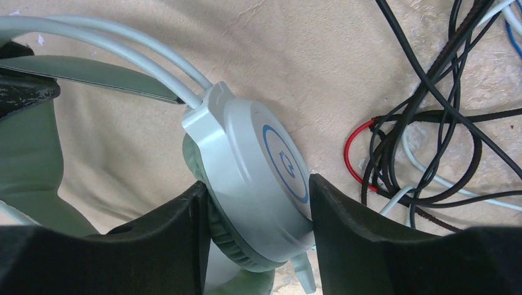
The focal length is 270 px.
Tell me whether the ear cup near (227, 239) is left or right of the end effector. Answer in a sentence.
With respect to the fingers, the ear cup near (227, 239) is located on the left.
